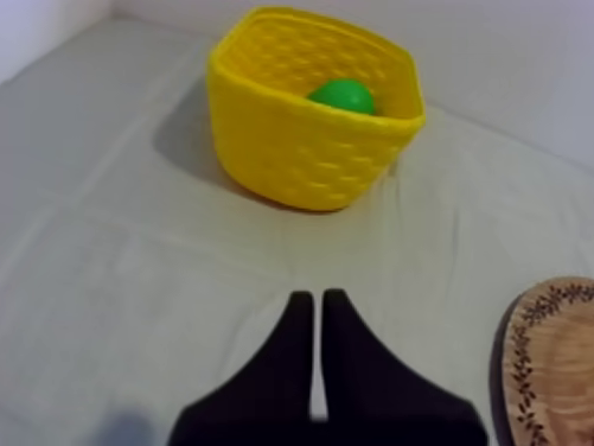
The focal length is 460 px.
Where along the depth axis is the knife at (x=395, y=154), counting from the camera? I'd need a view that shows the knife, and this one doesn't.
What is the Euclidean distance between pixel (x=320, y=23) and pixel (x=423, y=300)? The actual distance between pixel (x=320, y=23) and pixel (x=423, y=300) is close to 33.9 centimetres.
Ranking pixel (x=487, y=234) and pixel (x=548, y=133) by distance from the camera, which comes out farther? Comparing how far pixel (x=487, y=234) and pixel (x=548, y=133) are from the camera, the farther is pixel (x=548, y=133).
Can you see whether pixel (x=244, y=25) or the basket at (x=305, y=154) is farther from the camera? Of pixel (x=244, y=25) and the basket at (x=305, y=154), the more remote from the camera is pixel (x=244, y=25).
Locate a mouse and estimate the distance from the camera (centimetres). I'd need a view that shows the mouse, and this one doesn't.
